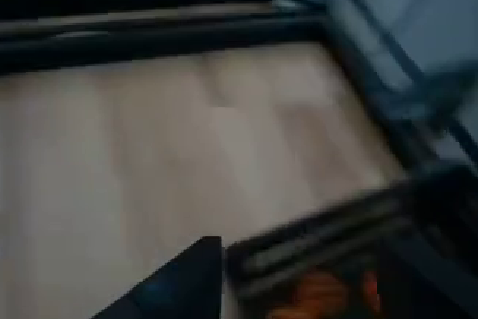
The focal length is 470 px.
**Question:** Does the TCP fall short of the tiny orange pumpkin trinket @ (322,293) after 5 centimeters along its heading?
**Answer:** yes

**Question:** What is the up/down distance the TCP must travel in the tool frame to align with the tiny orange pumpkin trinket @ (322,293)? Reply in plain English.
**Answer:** 8.6 centimeters down in the tool frame.

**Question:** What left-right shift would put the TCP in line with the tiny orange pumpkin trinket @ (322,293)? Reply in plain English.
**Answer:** For the tiny orange pumpkin trinket @ (322,293): 2.4 centimeters right.

